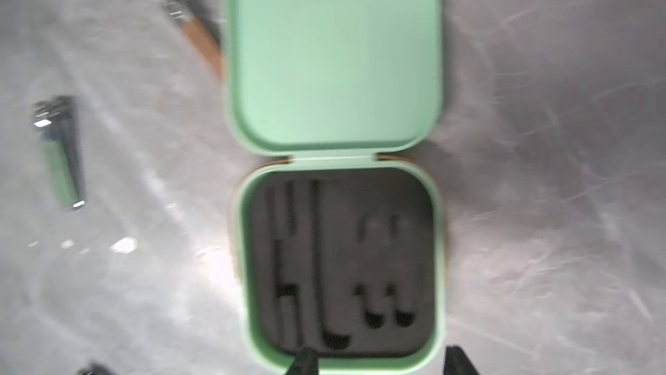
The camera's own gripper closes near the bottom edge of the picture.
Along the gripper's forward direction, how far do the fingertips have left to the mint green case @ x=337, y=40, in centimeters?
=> 11.7 centimeters
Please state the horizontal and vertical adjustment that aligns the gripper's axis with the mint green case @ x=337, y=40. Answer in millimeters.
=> left: 16 millimeters, up: 81 millimeters
